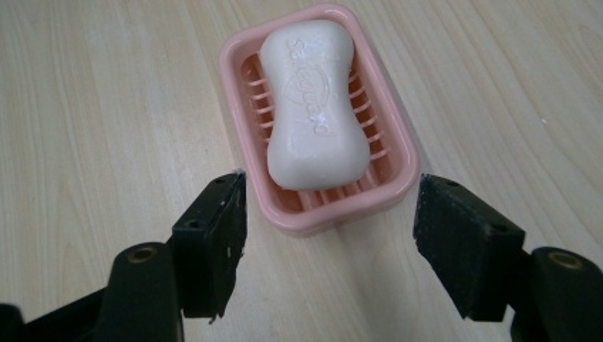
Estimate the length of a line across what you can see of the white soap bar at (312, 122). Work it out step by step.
Physical size ≈ 8.6 cm
Edge pixels: (297, 23), (323, 190)
Apparent size = √((323 - 297)² + (190 - 23)²) = 169 px
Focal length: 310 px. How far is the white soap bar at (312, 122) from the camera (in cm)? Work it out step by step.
Distance = focal length · physical size / apparent size = 310 · 8.6 / 169 = 15.8 cm
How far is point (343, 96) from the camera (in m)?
0.149
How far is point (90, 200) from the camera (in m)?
0.203
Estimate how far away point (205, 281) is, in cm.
7.0
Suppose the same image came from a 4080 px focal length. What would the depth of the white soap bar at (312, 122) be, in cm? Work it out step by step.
Distance = focal length · physical size / apparent size = 4080 · 8.6 / 169 = 207.6 cm
